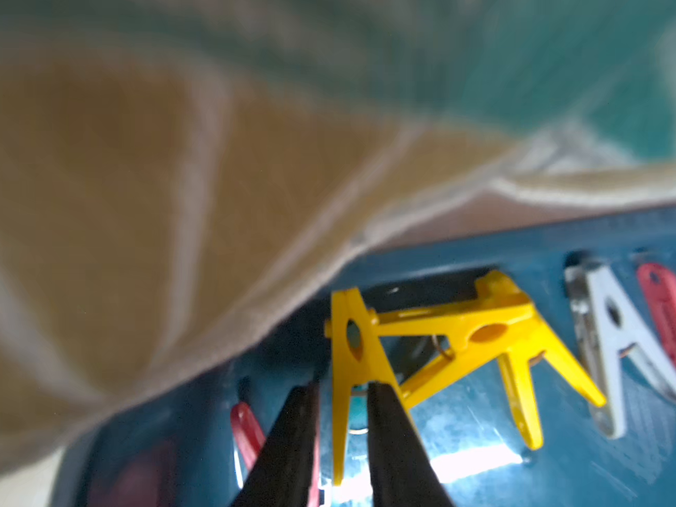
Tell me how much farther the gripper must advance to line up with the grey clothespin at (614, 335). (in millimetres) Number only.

29

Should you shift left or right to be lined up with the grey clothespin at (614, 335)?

right

